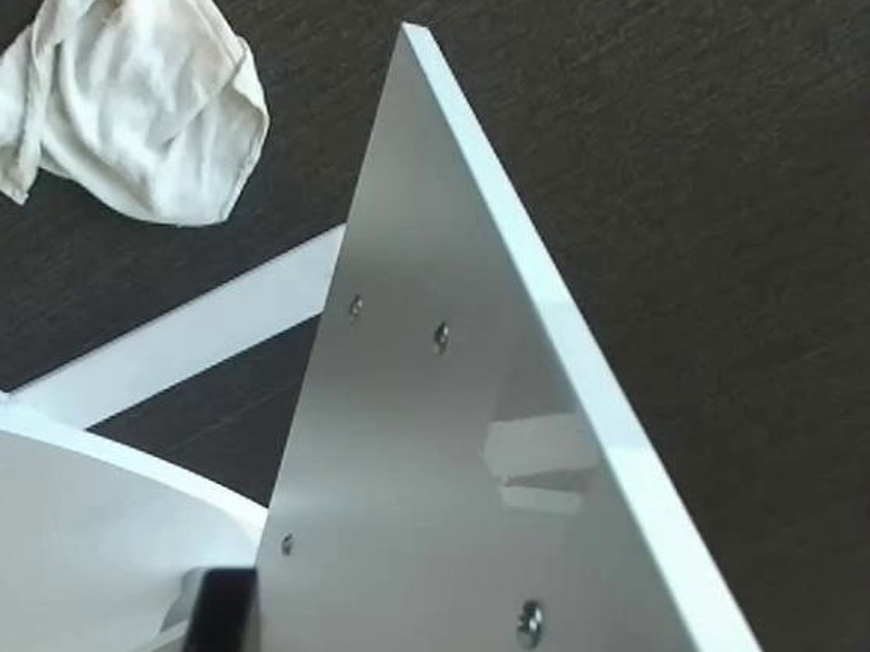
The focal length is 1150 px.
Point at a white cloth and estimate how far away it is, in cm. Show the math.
Location: (116, 102)
Endpoints: (41, 11), (249, 173)
Apparent size = √((249 - 41)² + (173 - 11)²) = 264 px
Physical size ≈ 26.2 cm
Depth = focal length × physical size / apparent size = 1150 × 26.2 / 264 = 114.1 cm
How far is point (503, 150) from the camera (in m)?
1.291
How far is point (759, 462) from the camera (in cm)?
157.1
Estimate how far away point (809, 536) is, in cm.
165.4
